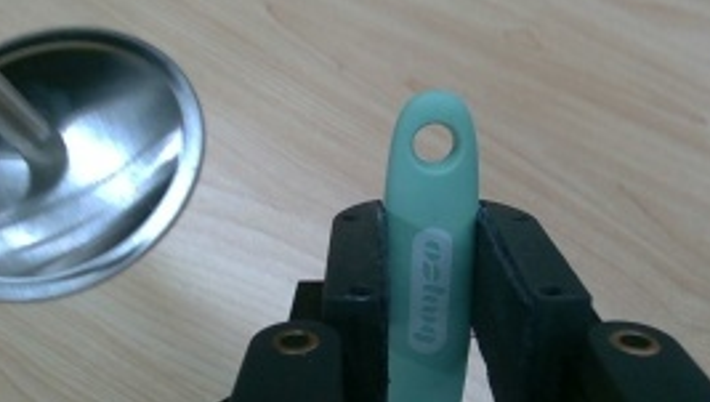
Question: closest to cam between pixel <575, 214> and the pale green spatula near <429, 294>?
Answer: the pale green spatula near <429, 294>

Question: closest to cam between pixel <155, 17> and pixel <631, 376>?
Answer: pixel <631, 376>

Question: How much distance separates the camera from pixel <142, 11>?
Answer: roughly 12.7in

